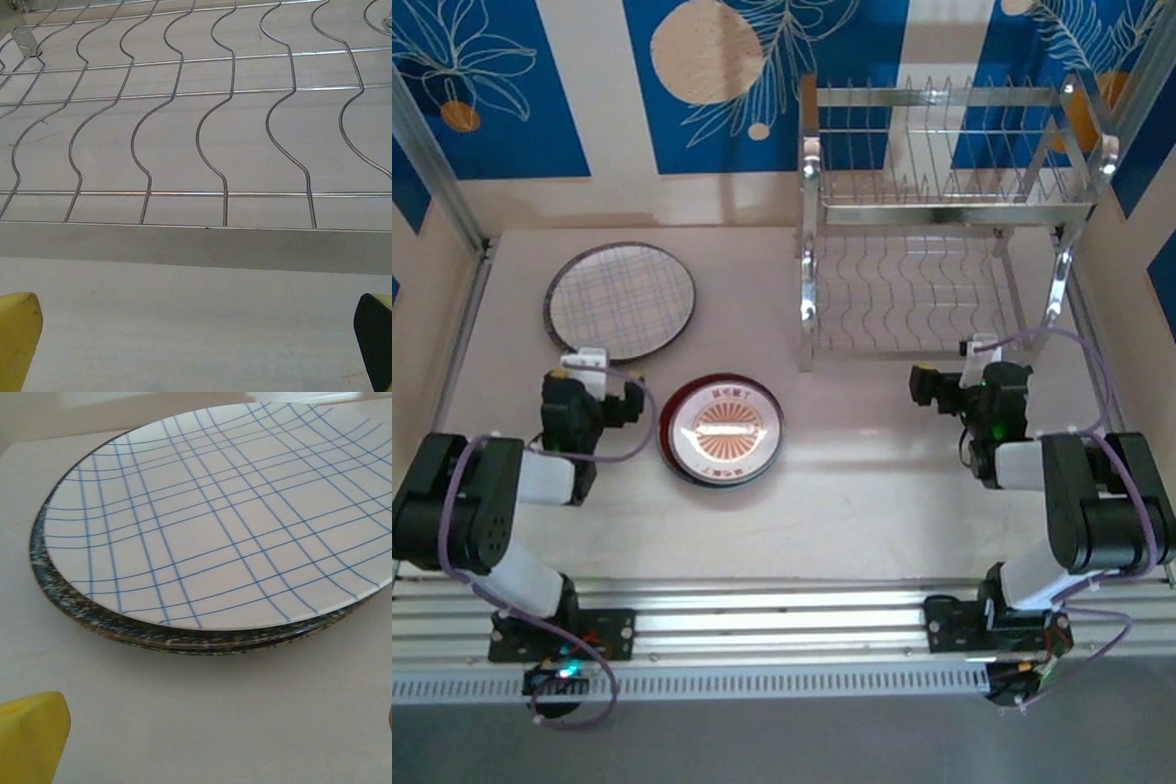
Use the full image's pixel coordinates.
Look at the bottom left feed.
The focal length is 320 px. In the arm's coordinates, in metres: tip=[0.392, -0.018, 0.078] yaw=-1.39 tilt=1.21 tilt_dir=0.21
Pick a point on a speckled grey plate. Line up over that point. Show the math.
Speckled grey plate: pixel (68, 596)
Going straight down, the gripper lands at: (240, 766)
Gap right in the picture ≈ -0.091 m
Gap up in the picture ≈ 0.081 m
Picture right, in the arm's axes = (cos(yaw), sin(yaw)) = (cos(-1.39), sin(-1.39)) = (0.180, -0.984)
Picture up, in the arm's axes = (-sin(yaw), cos(yaw)) = (0.984, 0.180)
Move = gap right × picture right + gap up × picture up = -0.091 × (0.180, -0.984) + 0.081 × (0.984, 0.180) = (0.063, 0.104) m
Goal = tip + move = (0.392, -0.018) + (0.063, 0.104) = (0.455, 0.086) m
Distance to move = √(0.063² + 0.104²) = 0.122 m
Lined up to begin with (within 0.02 m)? 0.122 ≥ 0.02, so no
